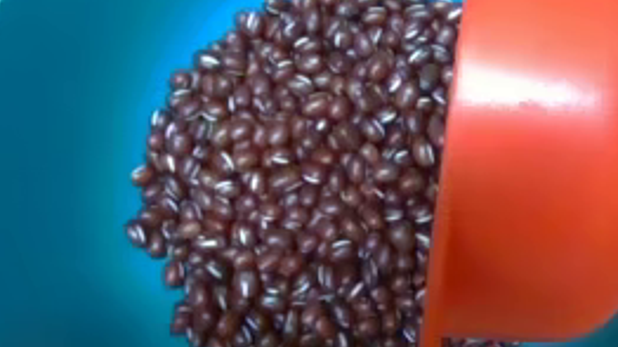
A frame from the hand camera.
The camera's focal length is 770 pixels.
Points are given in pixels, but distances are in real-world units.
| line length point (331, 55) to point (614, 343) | 10.8cm |
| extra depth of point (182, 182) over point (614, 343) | 5.1cm |
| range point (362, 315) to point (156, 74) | 8.7cm |
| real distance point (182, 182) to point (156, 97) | 2.6cm |
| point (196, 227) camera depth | 21.3cm |
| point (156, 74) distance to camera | 22.3cm |
